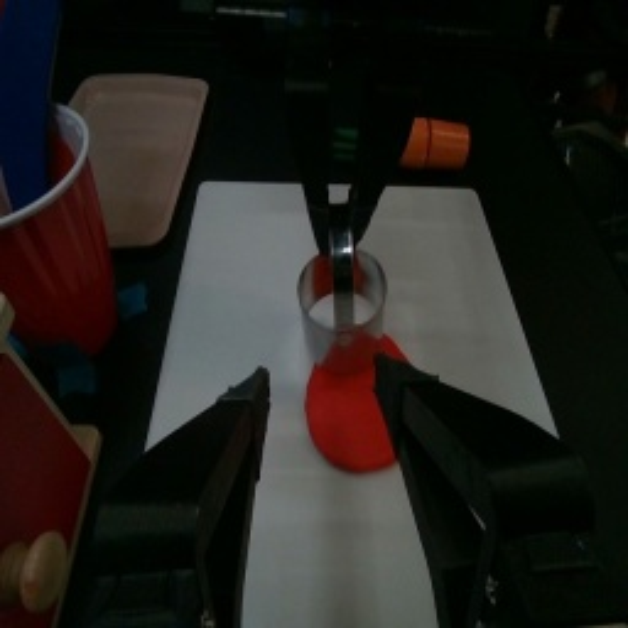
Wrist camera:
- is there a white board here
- Yes
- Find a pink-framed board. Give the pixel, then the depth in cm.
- I don't see a pink-framed board.
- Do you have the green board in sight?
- No
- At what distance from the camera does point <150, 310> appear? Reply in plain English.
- That's 29.4 centimetres.
